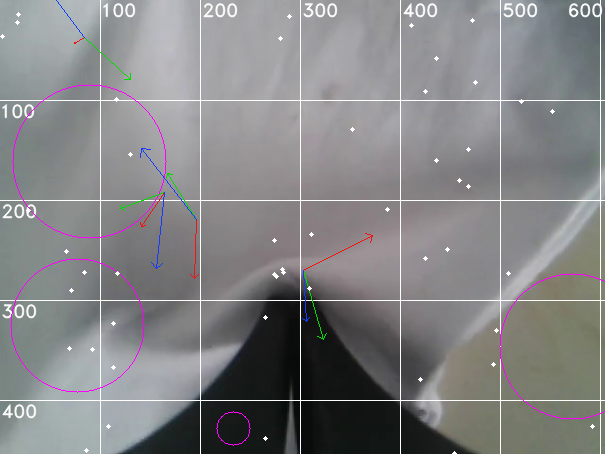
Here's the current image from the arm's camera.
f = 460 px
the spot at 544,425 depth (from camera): 4.2 inches
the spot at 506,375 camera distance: 4.3 inches
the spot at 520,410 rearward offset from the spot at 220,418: 1.6 inches
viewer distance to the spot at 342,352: 3.5 inches
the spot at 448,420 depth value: 4.4 inches
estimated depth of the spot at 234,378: 3.1 inches
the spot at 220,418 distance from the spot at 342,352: 1.2 inches
